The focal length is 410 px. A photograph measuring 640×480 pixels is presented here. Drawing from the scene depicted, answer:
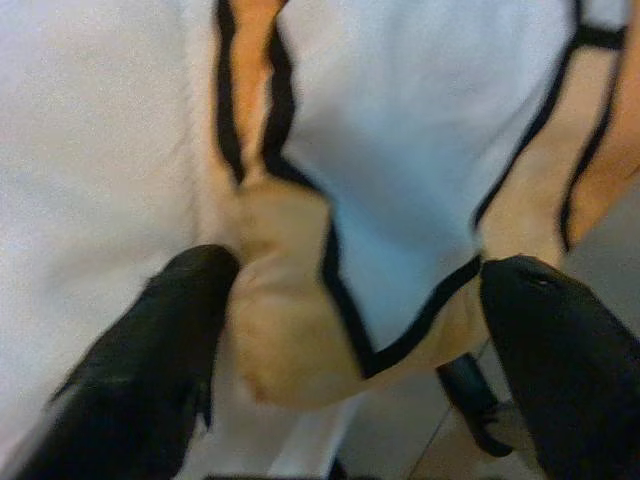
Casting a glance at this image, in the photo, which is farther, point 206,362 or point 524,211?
point 524,211

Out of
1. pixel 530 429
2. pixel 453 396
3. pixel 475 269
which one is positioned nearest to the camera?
pixel 530 429

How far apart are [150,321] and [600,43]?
135 mm

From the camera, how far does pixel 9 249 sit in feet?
0.27

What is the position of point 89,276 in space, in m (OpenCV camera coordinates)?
(-0.052, 0.008, 0.089)

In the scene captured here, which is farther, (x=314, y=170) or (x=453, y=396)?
(x=453, y=396)

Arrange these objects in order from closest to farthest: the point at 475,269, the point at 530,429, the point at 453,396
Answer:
the point at 530,429, the point at 475,269, the point at 453,396

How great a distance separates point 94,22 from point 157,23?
0.040 feet

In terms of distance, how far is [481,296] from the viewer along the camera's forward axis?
0.10 metres

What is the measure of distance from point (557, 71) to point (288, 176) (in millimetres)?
85

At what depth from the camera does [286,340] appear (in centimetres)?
8.0

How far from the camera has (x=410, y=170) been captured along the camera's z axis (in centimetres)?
9.1

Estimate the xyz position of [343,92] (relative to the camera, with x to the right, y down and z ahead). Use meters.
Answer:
(0.004, -0.029, 0.079)

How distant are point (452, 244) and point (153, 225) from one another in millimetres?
73

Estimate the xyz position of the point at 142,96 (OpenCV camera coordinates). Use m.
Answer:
(-0.039, -0.032, 0.088)

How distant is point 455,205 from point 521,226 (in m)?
0.04

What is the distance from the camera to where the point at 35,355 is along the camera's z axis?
0.273 feet

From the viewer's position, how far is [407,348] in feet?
0.32

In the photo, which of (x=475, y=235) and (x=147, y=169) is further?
(x=475, y=235)

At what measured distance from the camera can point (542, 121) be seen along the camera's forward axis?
11.6 cm

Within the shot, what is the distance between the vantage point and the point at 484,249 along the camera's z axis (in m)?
0.12

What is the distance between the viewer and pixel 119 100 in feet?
0.28
